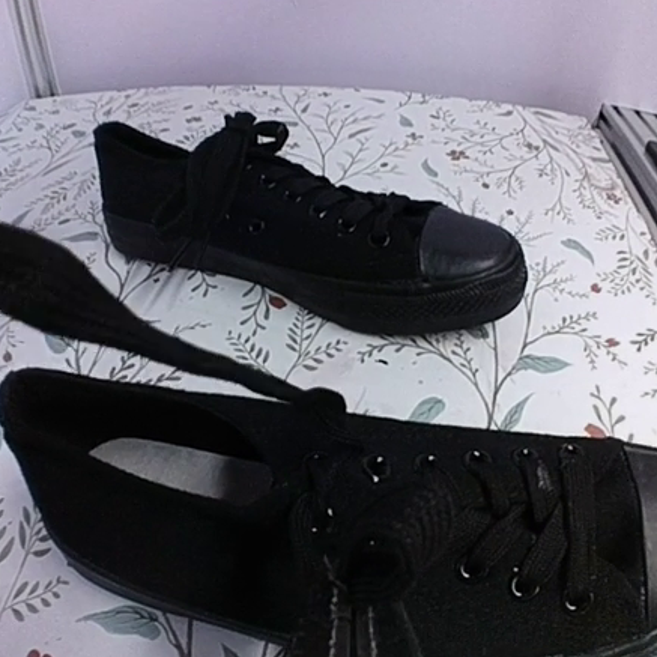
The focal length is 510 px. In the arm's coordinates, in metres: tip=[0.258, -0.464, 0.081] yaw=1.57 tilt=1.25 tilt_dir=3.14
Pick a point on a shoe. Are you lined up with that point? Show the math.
Shoe: pixel (375, 262)
Going straight down, the gripper lands at: (352, 646)
Gap right in the picture ≈ 0.010 m
Gap up in the picture ≈ 0.151 m
Picture right, in the arm's axes = (cos(yaw), sin(yaw)) = (cos(1.57), sin(1.57)) = (0.001, 1.000)
Picture up, in the arm's axes = (-sin(yaw), cos(yaw)) = (-1.000, 0.001)
Move = gap right × picture right + gap up × picture up = 0.010 × (0.001, 1.000) + 0.151 × (-1.000, 0.001) = (-0.151, 0.010) m
Target = tip + move = (0.258, -0.464) + (-0.151, 0.010) = (0.107, -0.454) m
Length of the move = √((-0.151)² + 0.010²) = 0.151 m
Lined up (within 0.02 m)? 0.151 ≥ 0.02, so no
